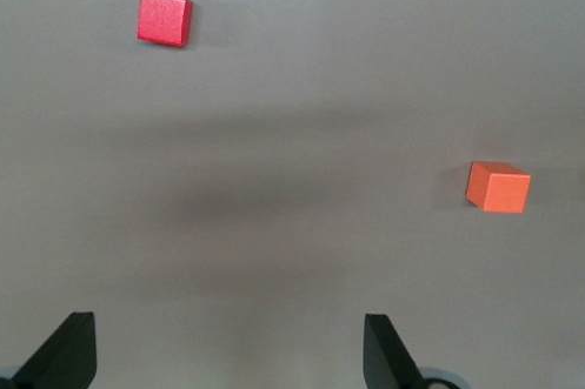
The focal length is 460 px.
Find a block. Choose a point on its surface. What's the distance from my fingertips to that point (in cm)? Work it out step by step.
Where the fingertips would meet: pixel (231, 324), depth ≈ 16.4 cm
Block: pixel (498, 185), depth ≈ 54.0 cm
Ahead = object depth - fingertip depth = 54.0 - 16.4 = 37.6 cm
Right of the fingertips ≈ 29.4 cm
Down from the fingertips ≈ -2.3 cm
Total distance = sqrt(ahead^2 + right^2 + down^2) = sqrt(37.6^2 + 29.4^2 + (-2.3)^2) = 47.8 cm
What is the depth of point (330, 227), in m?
0.597
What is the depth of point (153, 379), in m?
0.653
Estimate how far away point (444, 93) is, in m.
0.553
